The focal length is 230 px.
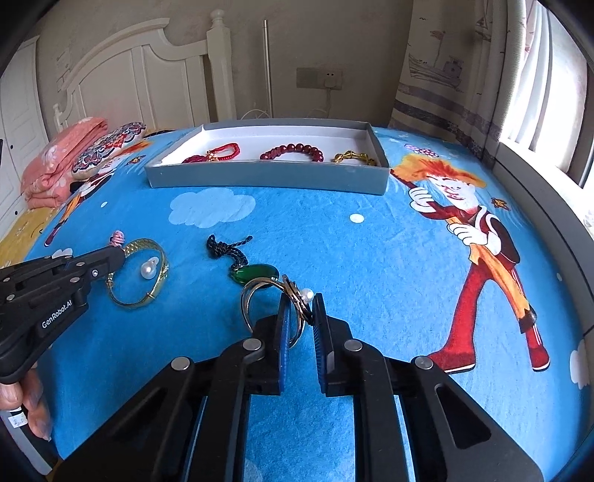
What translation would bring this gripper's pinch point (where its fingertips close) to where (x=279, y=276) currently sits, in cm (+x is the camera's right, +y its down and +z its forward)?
(-1.5, -1.4, 2.9)

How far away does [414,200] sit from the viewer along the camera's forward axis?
22.2cm

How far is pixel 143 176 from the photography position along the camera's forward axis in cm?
28.5

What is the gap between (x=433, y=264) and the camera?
6.38 inches

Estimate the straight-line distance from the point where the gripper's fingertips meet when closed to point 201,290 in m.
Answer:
0.073

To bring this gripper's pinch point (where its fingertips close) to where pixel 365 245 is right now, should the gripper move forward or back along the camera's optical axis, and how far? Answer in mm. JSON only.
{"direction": "forward", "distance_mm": 48}

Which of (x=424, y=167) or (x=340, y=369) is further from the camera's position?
(x=424, y=167)

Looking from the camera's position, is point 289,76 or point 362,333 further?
point 289,76

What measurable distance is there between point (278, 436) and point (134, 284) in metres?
0.155

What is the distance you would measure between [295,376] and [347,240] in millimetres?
112

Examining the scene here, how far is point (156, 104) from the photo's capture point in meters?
0.786

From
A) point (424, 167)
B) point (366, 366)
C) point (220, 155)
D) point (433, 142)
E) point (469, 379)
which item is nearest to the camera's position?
point (366, 366)

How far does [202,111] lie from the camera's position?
0.821 m

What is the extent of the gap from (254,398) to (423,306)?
0.400 feet

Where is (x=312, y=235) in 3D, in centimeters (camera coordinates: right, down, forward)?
(1.1, -0.8, 18.6)

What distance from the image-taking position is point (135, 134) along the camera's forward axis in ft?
2.084

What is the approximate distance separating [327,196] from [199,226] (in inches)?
5.03

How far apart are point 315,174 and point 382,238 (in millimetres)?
91

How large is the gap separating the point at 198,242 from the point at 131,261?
70mm

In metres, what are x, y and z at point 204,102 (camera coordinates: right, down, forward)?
(-0.407, -0.617, 0.791)

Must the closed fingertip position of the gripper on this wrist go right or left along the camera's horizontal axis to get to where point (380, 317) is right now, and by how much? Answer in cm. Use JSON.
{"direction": "right", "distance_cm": 5.1}

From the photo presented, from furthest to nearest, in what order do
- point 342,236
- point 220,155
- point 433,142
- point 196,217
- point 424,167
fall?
1. point 433,142
2. point 220,155
3. point 424,167
4. point 196,217
5. point 342,236

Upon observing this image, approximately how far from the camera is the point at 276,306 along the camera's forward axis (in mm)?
140

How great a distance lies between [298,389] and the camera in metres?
0.106

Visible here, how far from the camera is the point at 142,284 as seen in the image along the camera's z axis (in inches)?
5.96

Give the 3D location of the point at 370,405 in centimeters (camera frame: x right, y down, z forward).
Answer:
(1.9, 4.1, 4.6)

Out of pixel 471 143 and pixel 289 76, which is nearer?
pixel 471 143
